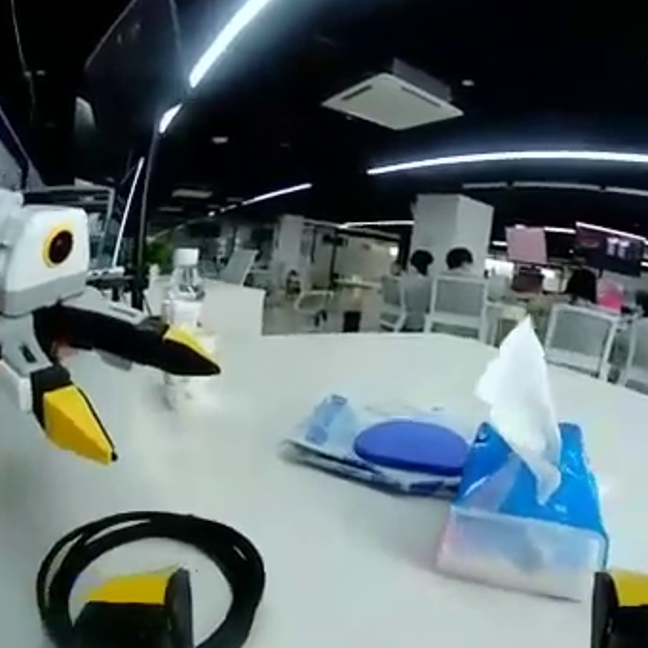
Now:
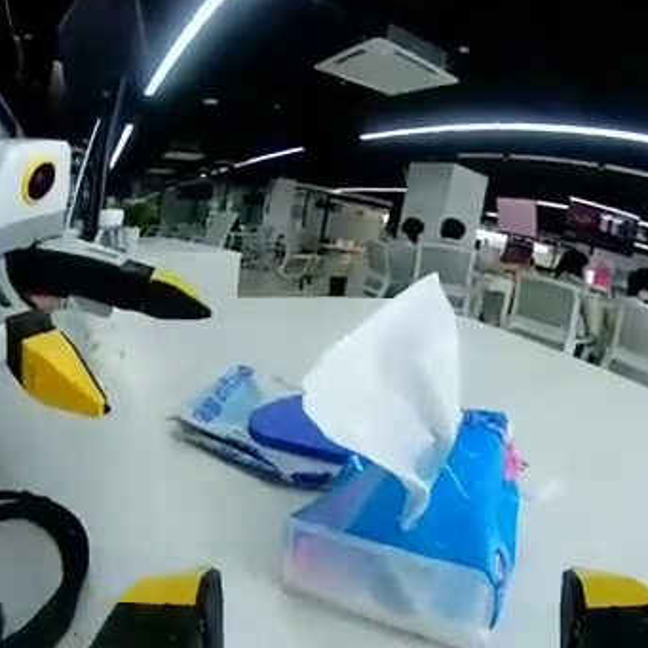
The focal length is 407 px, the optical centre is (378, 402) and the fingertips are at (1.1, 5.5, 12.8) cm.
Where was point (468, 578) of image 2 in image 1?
[591, 539]
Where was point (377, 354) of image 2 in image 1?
[506, 380]
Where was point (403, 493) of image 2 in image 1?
[534, 478]
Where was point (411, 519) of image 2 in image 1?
[546, 497]
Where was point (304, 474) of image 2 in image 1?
[420, 484]
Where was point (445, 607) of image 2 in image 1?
[574, 564]
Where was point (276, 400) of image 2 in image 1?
[374, 424]
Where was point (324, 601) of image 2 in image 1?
[471, 575]
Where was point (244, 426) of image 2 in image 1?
[351, 448]
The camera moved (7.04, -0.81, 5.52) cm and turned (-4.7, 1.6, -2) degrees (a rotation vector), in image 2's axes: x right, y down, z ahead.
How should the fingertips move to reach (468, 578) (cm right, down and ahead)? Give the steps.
Same point in image 1: (591, 539)
Lens distortion: too large to triangulate
Estimated depth: about 14.7 cm
Right of the camera: about 3.5 cm
Down from the camera: about 6.9 cm
Offset = (right, down, depth) - fingertips = (3.5, 6.9, 14.7) - (1.1, 5.5, 12.8) = (2.4, 1.4, 1.9) cm
Between the fingers? no
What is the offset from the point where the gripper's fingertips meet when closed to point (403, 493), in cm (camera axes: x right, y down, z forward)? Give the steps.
Same point in image 1: (534, 478)
Lens distortion: too large to triangulate
Estimated depth: about 15.6 cm
Right of the camera = (x - centre x) * depth / focal length = (403 - 378) * 15.6 / 407 = 1.0 cm
Down from the camera = (y - centre y) * depth / focal length = (493 - 402) * 15.6 / 407 = 3.5 cm
Offset = (right, down, depth) - fingertips = (1.0, 3.5, 15.6) - (1.1, 5.5, 12.8) = (-0.1, -2.0, 2.8) cm
Between the fingers? no
